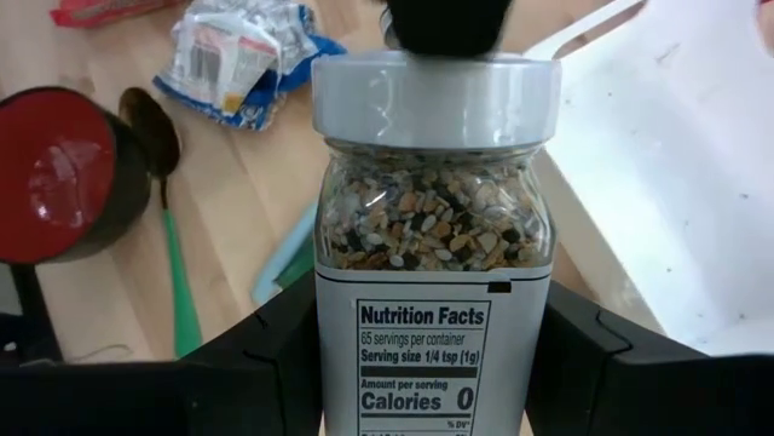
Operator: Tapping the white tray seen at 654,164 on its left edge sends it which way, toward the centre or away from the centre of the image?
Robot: Away from the centre
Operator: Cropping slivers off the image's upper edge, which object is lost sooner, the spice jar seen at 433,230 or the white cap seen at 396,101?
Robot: The white cap
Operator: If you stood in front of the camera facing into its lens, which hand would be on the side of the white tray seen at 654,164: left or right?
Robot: Left
